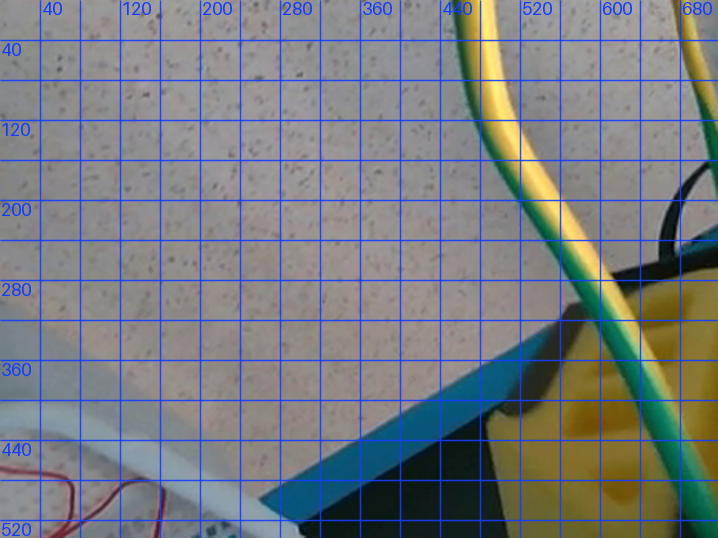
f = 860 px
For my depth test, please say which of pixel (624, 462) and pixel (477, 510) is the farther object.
Pixel (477, 510)
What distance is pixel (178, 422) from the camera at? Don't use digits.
Fifty-three centimetres
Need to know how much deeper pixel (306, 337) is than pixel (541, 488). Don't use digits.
Forty-six centimetres
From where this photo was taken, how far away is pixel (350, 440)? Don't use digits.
Sixty-three centimetres
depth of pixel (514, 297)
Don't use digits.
Fifty-eight centimetres
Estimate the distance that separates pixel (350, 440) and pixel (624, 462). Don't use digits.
Fifty-seven centimetres
